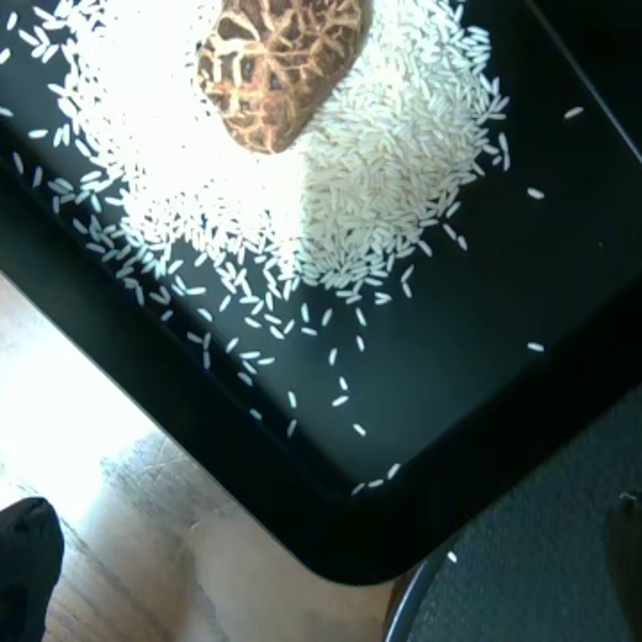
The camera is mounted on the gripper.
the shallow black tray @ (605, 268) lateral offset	100 millimeters right
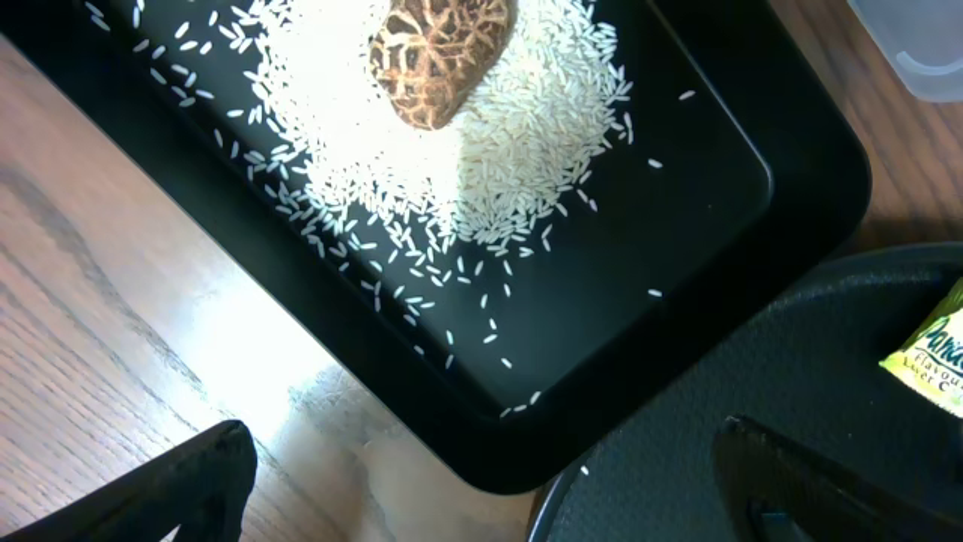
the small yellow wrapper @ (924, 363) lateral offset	198 millimeters right
